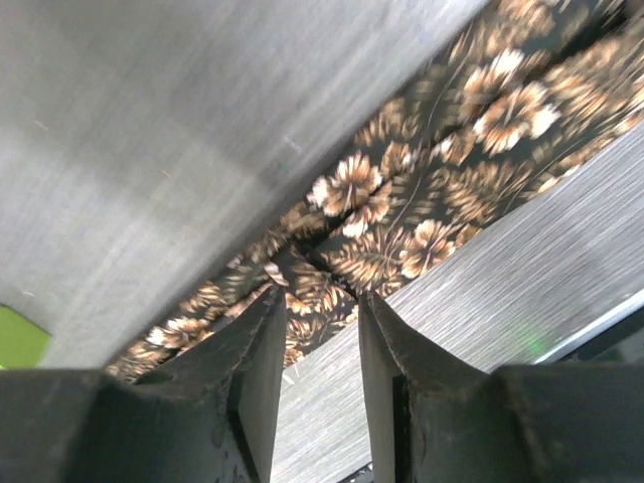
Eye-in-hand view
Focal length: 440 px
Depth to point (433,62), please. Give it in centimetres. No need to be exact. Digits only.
14
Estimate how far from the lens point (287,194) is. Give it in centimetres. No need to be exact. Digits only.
17
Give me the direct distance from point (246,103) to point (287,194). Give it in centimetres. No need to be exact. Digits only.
4
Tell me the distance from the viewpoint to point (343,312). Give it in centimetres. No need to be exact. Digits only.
19
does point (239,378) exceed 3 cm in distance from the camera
yes
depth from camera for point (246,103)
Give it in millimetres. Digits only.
146
